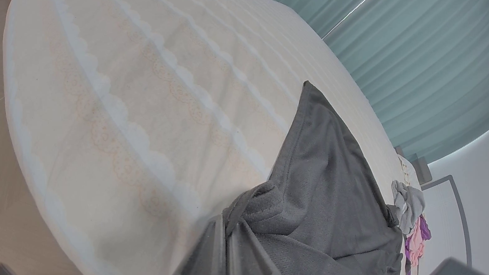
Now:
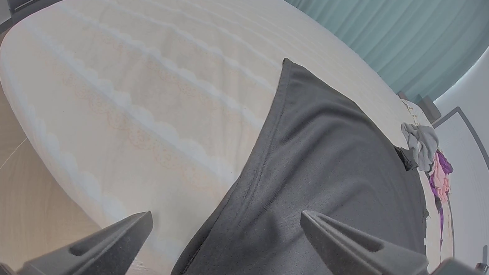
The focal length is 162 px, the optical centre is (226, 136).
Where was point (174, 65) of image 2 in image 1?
[174, 60]
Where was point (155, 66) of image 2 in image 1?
[152, 55]
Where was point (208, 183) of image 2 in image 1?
[167, 213]
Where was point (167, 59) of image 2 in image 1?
[168, 52]
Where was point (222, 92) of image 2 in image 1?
[217, 106]
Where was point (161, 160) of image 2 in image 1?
[120, 169]
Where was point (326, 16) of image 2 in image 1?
[346, 55]
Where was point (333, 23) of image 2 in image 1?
[352, 63]
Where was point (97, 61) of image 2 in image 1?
[92, 33]
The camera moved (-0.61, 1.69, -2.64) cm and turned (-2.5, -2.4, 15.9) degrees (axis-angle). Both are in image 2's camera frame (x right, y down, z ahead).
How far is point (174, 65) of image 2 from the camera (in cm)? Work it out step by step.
Match in image 1: (174, 60)
Lens distortion: too large to triangulate
Estimated depth ≈ 18.4 cm
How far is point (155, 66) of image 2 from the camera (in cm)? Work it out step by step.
Match in image 1: (152, 55)
Lens distortion: too large to triangulate
Estimated depth ≈ 17.3 cm
